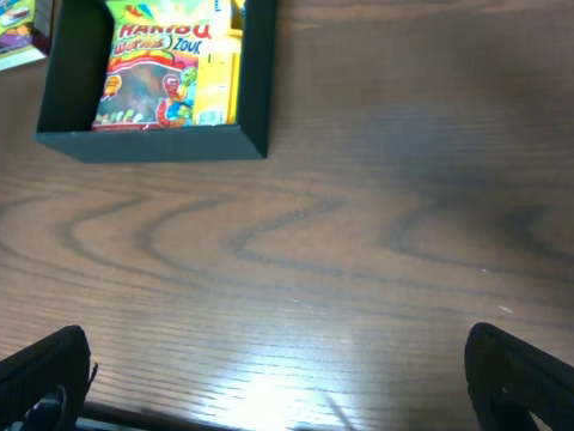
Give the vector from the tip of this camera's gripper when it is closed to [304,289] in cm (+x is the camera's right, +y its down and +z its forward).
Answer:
(1.9, 3.0, 24.6)

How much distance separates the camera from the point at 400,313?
1.055ft

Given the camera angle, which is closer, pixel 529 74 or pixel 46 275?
pixel 529 74

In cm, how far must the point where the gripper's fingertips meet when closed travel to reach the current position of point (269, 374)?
25.8

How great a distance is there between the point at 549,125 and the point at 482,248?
0.388 feet

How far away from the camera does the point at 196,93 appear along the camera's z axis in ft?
1.108

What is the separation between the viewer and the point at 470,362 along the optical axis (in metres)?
0.094

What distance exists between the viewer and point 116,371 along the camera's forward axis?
35.9cm

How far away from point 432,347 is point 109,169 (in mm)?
354

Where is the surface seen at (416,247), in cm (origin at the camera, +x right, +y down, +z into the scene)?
(10.8, 2.6, 32.9)

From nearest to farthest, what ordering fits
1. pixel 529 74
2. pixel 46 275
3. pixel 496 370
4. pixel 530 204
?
1. pixel 496 370
2. pixel 530 204
3. pixel 529 74
4. pixel 46 275

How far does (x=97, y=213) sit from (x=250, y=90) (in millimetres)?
208

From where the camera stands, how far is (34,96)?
17.62 inches

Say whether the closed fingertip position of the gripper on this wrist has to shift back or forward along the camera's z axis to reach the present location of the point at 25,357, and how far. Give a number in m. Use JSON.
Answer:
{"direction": "back", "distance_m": 0.019}

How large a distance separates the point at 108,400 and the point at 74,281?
0.121 meters

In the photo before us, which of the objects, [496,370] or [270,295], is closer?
[496,370]

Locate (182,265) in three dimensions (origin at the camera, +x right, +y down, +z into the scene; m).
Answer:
(-0.100, 0.047, 0.367)

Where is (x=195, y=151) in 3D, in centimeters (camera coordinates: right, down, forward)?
(-8.7, -6.0, 36.2)

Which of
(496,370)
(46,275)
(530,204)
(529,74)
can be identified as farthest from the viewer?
(46,275)

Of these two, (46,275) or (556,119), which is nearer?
(556,119)

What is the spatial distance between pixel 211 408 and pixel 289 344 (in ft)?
0.296

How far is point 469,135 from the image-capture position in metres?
0.339

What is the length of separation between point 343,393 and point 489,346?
0.260 m

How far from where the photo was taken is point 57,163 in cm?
42.0

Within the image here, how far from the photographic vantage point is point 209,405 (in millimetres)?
336

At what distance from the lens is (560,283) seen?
30.3cm

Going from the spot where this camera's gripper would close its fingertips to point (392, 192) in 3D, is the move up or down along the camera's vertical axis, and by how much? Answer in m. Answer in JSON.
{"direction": "up", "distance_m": 0.055}
